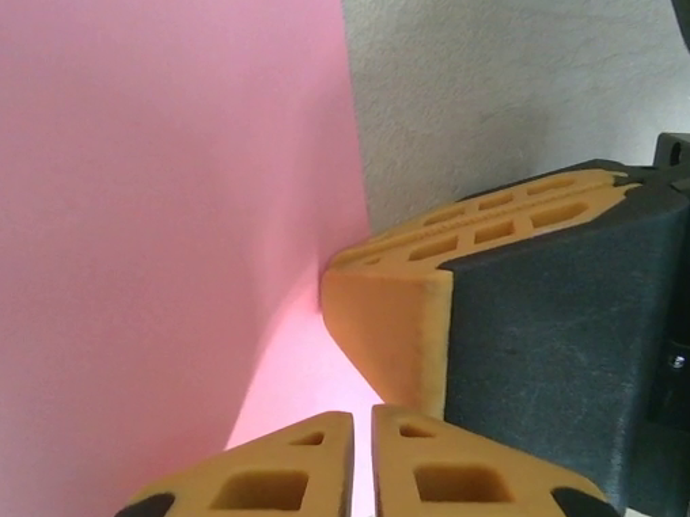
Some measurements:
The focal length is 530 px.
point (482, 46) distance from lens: 0.122 metres
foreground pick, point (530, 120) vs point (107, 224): point (107, 224)
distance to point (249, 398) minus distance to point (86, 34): 0.043 metres
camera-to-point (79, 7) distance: 0.080 metres
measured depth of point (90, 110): 0.087 metres
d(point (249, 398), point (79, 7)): 0.086 metres
